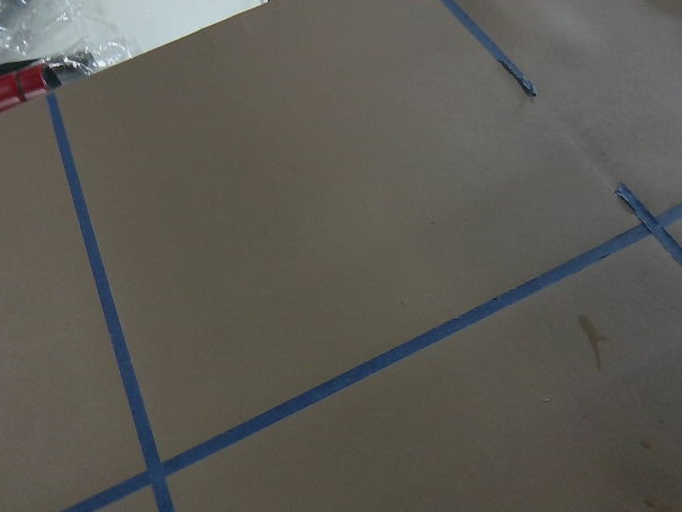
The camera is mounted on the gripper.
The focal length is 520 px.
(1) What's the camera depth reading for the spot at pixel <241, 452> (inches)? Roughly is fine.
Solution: 14 inches.
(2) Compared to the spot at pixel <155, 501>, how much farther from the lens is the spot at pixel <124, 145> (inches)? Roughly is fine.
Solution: 5 inches.
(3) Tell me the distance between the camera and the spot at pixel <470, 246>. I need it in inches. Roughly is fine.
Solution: 16 inches.
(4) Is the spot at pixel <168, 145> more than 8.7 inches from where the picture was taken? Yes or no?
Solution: Yes.
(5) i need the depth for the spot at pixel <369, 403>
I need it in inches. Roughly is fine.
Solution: 14 inches.
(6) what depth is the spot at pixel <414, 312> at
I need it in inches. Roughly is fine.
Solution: 15 inches.
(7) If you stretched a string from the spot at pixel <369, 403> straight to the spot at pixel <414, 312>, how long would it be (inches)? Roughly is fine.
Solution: 3 inches.
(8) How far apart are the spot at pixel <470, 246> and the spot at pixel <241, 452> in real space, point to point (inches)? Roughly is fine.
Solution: 9 inches.
